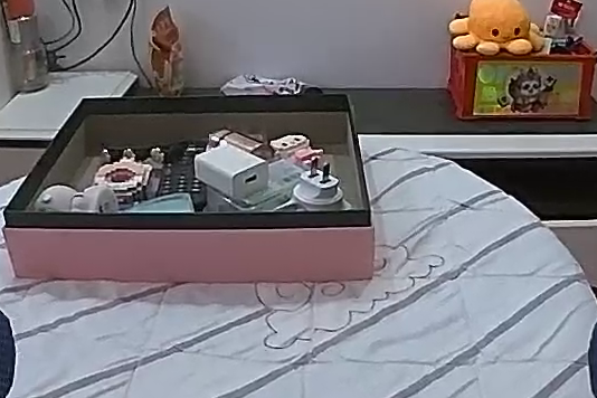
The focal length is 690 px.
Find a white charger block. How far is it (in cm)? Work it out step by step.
Location: (226, 169)
Endpoints: (197, 156), (265, 188)
Size in the image = sqrt((265 - 197)^2 + (188 - 156)^2) = 75 px
True size: about 6.2 cm
Depth = focal length * true size / size in the image = 690 * 6.2 / 75 = 57.0 cm
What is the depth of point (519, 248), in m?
0.531
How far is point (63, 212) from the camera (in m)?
0.494
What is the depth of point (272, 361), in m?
0.427
